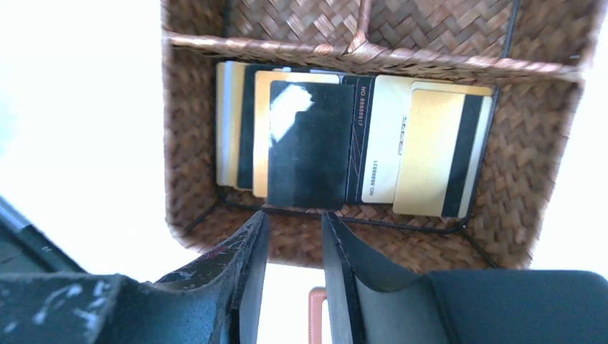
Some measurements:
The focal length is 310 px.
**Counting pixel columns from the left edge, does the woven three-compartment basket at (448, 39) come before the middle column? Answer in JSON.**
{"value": "no"}

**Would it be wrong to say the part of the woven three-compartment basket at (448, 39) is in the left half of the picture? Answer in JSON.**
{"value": "yes"}

